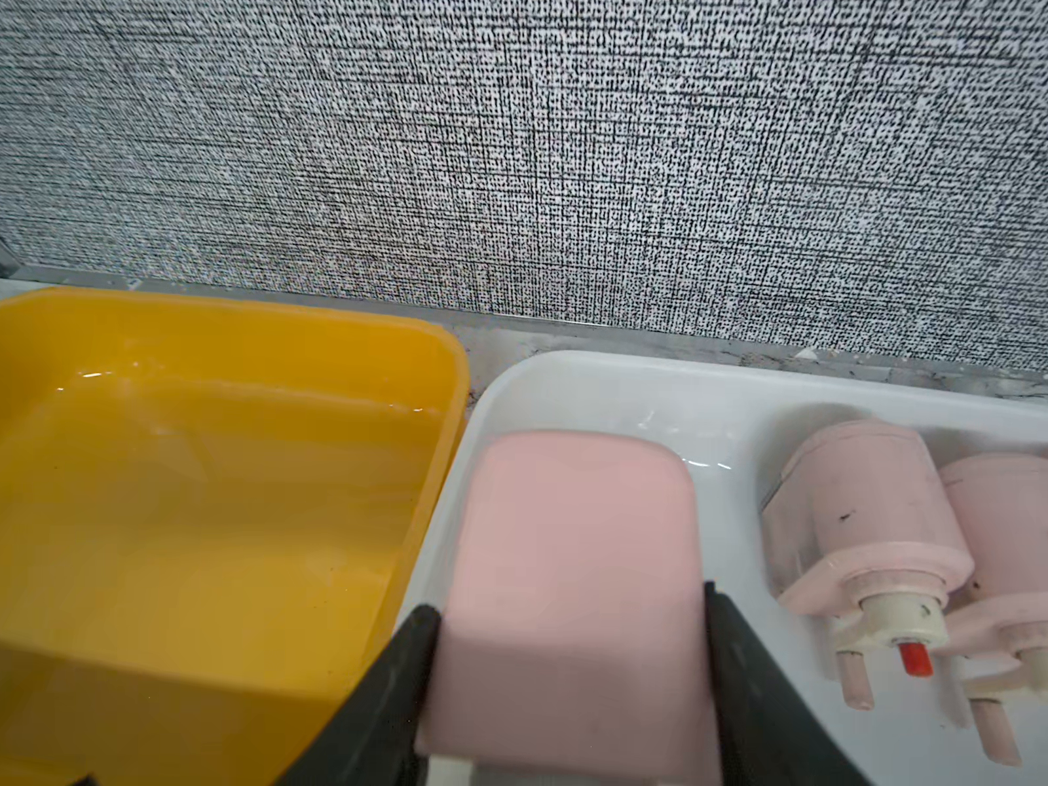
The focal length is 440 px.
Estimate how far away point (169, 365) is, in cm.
33.1
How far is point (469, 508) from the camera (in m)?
0.09
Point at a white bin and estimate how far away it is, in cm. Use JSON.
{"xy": [629, 380], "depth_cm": 25.1}
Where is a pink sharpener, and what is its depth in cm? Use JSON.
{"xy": [562, 538], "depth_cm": 9.0}
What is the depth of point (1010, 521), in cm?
17.6
